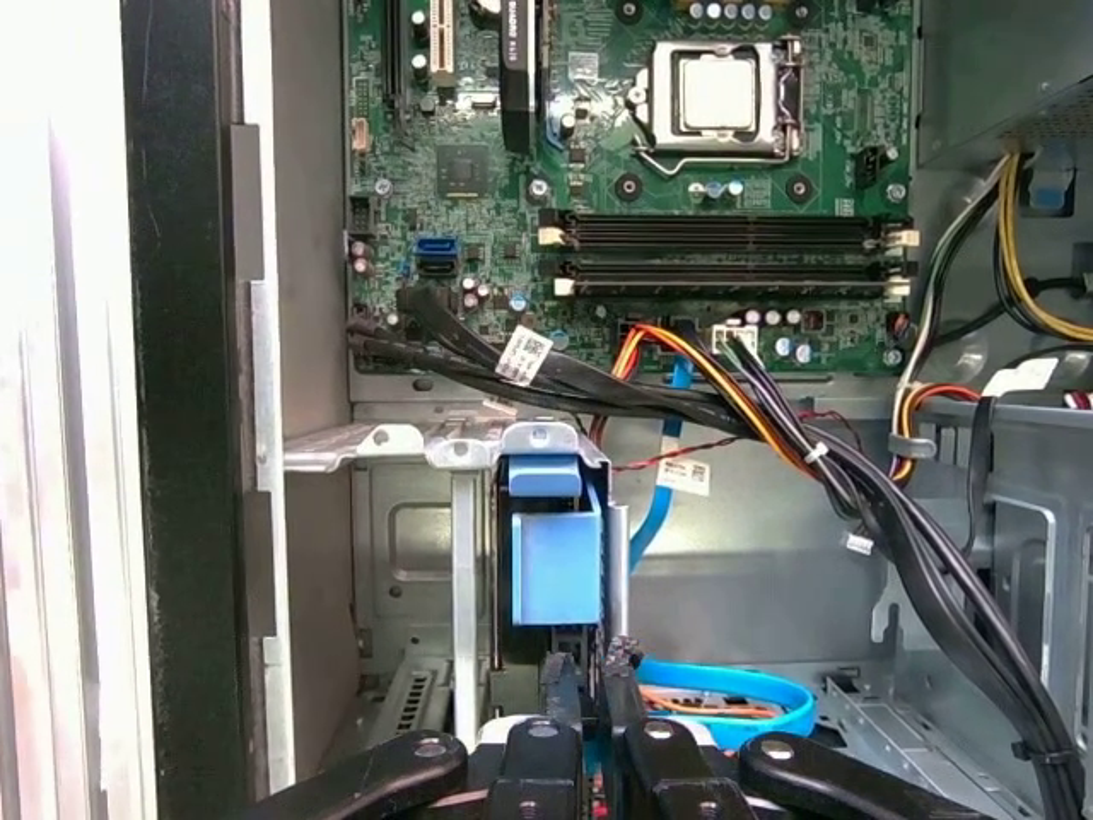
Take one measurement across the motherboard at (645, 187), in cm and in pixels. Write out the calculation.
Actual size ≈ 24.2 cm
Opposite edges: (349, 187), (907, 187)
Apparent size = 907 - 349 = 558 px
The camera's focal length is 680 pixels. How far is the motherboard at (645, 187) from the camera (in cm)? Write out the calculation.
Depth = focal length × actual size / apparent size = 680 × 24.2 / 558 = 29.5 cm
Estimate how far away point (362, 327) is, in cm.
25.6
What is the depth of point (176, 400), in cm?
13.5
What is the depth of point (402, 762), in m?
0.096
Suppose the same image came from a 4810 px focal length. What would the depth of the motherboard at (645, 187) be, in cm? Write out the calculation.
Depth = focal length × actual size / apparent size = 4810 × 24.2 / 558 = 208.6 cm
